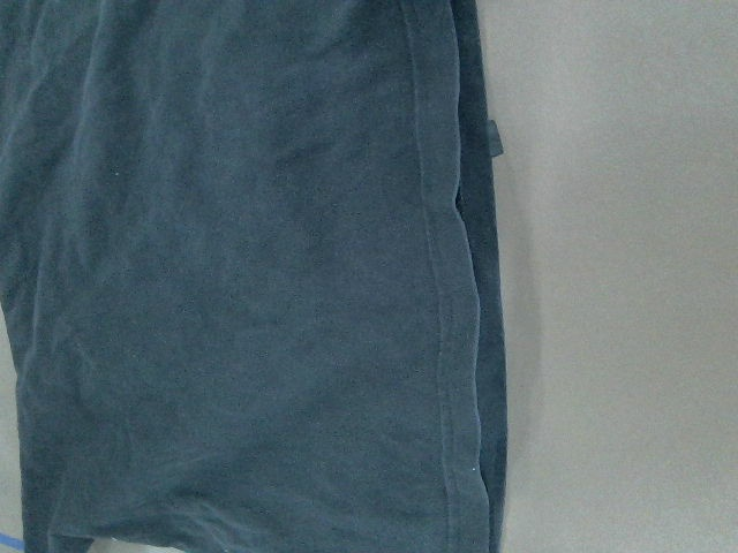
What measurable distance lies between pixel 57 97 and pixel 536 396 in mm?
339

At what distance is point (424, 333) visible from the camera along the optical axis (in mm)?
263

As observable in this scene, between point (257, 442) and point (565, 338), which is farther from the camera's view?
point (257, 442)

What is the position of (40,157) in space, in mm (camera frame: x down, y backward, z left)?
(-78, -351, 218)

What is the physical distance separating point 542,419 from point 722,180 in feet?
0.43

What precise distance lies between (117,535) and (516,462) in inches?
11.04

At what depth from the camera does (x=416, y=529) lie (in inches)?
11.38

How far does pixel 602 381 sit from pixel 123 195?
0.29 m

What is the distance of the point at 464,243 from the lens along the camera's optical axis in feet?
0.82

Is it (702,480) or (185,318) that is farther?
(185,318)

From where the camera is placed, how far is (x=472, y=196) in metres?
0.25

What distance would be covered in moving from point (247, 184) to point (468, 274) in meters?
0.13

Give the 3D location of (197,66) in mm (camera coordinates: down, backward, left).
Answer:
(-115, -292, 95)

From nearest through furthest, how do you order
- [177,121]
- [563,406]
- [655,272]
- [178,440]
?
1. [655,272]
2. [563,406]
3. [177,121]
4. [178,440]

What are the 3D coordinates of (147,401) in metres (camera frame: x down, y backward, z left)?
(0.081, -0.341, 0.143)

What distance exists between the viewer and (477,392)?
26.2 cm

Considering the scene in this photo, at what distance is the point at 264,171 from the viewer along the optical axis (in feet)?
0.94

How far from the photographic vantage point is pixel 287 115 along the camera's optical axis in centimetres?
27.6

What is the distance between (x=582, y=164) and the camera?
0.768 ft

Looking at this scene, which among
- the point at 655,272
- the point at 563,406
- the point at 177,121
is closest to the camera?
the point at 655,272

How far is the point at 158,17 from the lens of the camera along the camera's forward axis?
297mm

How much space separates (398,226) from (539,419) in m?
0.12

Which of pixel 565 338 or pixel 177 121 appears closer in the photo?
pixel 565 338
